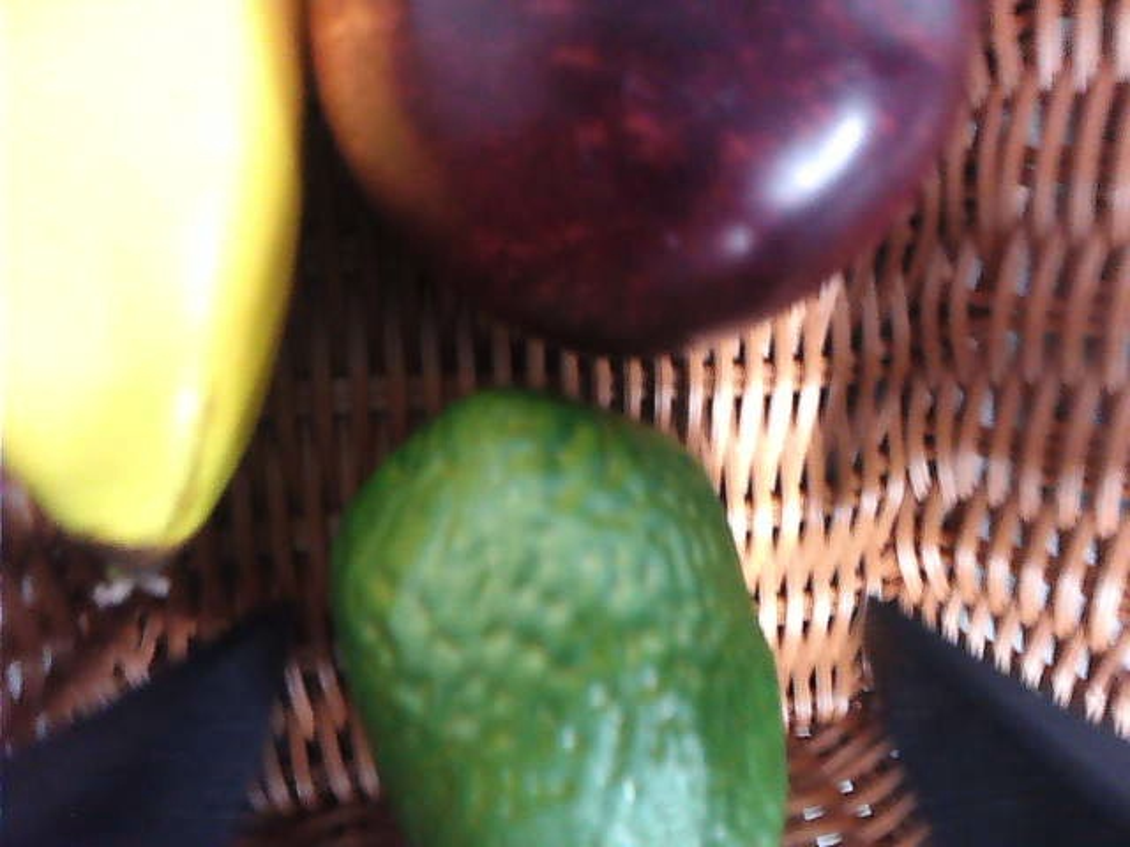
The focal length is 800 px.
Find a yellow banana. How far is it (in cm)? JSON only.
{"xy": [142, 265], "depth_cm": 8.5}
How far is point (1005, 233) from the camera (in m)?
0.127
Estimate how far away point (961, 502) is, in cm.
14.3
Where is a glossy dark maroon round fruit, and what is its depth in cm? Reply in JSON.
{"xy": [655, 159], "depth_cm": 7.5}
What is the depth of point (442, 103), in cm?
7.9
